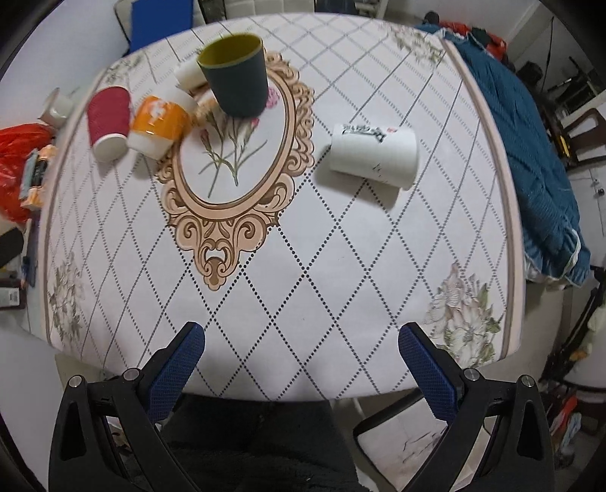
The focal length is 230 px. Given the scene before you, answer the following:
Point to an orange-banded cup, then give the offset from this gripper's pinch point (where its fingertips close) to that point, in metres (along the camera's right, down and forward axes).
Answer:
(158, 120), offset (-0.171, -0.199, 0.076)

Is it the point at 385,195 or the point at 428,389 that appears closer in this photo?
the point at 428,389

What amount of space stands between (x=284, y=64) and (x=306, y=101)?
0.097 m

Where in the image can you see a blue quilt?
(530, 151)

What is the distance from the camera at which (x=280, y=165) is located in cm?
26.1

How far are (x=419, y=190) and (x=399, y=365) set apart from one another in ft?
0.713

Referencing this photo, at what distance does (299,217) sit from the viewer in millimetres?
257

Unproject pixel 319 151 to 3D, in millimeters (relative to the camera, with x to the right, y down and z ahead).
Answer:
(23, -127, 262)

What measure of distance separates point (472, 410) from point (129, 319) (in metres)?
0.352

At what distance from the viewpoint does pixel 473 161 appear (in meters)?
0.263

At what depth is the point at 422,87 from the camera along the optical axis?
272 millimetres

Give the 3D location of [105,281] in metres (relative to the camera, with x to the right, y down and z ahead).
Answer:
(-0.284, 0.036, 0.251)

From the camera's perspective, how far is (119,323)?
0.809 feet

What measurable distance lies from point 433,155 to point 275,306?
0.286 metres

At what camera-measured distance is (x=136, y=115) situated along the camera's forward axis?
19.9cm

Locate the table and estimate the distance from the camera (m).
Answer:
[341,265], 0.253 m

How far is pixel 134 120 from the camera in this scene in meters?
0.201

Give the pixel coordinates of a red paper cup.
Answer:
(108, 120)

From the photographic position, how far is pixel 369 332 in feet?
0.810

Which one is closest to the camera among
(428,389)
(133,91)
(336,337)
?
(428,389)
